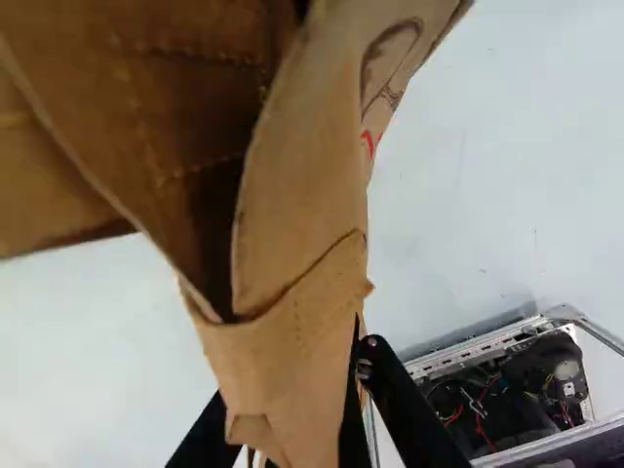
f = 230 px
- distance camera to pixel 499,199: 0.55 metres
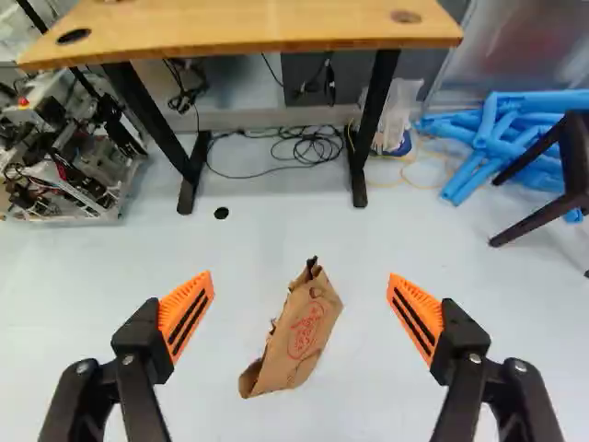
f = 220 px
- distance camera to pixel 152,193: 1.15 metres
